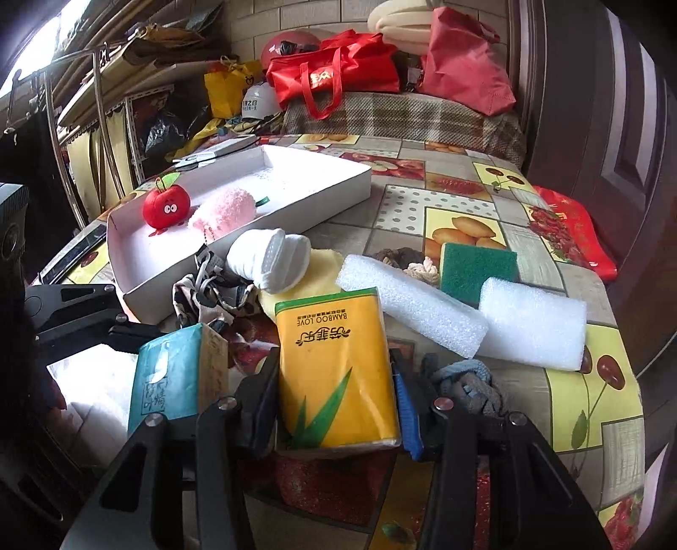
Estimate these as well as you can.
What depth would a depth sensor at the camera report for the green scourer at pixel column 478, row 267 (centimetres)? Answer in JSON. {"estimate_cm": 16}
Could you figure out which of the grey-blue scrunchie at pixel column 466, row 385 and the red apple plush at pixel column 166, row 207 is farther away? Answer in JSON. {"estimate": "red apple plush"}
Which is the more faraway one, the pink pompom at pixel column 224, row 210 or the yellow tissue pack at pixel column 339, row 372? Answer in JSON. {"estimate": "pink pompom"}
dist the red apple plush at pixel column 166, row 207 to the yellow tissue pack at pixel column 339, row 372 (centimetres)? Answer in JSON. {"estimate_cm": 31}
